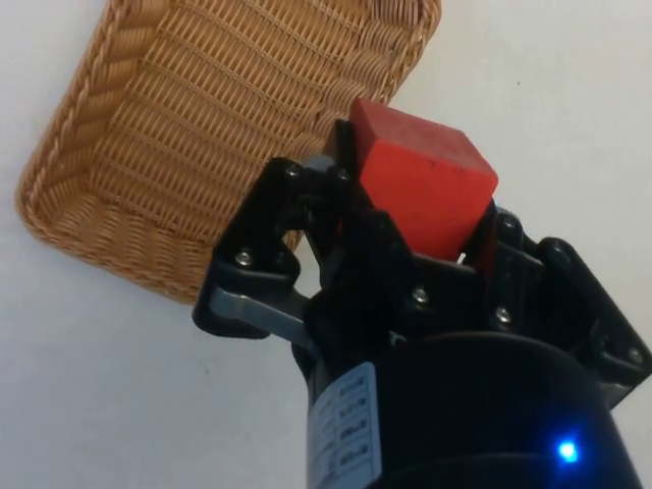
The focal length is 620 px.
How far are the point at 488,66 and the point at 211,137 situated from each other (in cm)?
23.0

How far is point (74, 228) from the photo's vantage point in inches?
17.96

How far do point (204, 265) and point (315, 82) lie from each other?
6.74 inches

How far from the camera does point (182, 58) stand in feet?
1.509

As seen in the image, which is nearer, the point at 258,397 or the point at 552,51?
the point at 552,51

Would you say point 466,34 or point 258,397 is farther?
point 258,397

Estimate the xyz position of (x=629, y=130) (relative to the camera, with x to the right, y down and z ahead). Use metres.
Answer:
(0.263, -0.109, 0.547)

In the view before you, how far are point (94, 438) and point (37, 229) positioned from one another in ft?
0.801

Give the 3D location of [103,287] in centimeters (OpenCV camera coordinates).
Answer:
(-19.2, 2.8, 53.2)

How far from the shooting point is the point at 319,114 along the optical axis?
48.5 centimetres

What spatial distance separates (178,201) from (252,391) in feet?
0.674

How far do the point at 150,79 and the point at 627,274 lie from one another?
0.469 m

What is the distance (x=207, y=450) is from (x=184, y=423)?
0.040 m

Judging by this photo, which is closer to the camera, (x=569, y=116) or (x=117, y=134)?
(x=117, y=134)

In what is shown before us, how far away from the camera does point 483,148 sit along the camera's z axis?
532 millimetres

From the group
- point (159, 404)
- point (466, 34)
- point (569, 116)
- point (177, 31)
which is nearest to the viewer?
point (177, 31)

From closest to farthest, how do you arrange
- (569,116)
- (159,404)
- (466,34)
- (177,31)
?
(177,31) → (466,34) → (569,116) → (159,404)

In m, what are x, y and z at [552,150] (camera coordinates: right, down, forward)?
(0.195, -0.092, 0.543)

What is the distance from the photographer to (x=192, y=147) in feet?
1.581

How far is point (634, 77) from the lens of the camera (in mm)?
529

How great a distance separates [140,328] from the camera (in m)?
0.552

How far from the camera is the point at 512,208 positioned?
1.831ft

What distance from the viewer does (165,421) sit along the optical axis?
59.3 cm
